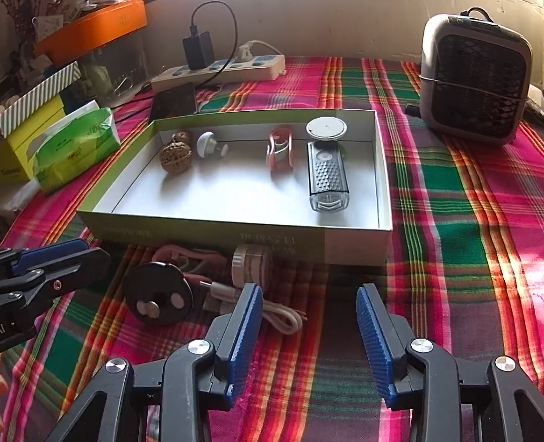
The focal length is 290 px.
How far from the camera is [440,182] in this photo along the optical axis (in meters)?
0.21

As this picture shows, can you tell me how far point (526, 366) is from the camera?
3.90 inches

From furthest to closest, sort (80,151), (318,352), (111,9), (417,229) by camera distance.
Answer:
1. (111,9)
2. (80,151)
3. (417,229)
4. (318,352)

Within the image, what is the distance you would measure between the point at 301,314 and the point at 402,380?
3.55 inches

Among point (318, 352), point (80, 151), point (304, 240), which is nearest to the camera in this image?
point (318, 352)

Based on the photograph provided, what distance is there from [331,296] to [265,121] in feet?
0.59

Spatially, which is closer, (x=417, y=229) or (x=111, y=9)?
(x=417, y=229)

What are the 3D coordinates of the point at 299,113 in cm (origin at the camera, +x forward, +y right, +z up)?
(25.4, 2.4, 10.0)

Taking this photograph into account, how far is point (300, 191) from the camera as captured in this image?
224 mm

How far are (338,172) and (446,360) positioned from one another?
15.6 cm

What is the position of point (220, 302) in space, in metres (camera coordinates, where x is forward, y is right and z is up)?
(0.163, -0.031, -0.047)

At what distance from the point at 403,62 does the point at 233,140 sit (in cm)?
38.0

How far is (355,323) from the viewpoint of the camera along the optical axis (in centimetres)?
14.7

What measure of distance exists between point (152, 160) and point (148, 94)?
0.958 ft

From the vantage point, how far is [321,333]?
147mm

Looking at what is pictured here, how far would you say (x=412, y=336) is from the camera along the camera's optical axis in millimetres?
77

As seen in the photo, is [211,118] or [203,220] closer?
[203,220]

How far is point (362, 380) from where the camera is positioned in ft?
0.41

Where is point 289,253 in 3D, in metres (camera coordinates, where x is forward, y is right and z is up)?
(0.173, 0.011, -0.020)

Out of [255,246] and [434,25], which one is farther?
[434,25]

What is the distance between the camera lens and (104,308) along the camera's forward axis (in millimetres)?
178

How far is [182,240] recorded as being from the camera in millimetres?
188

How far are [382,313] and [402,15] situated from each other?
1.865 feet
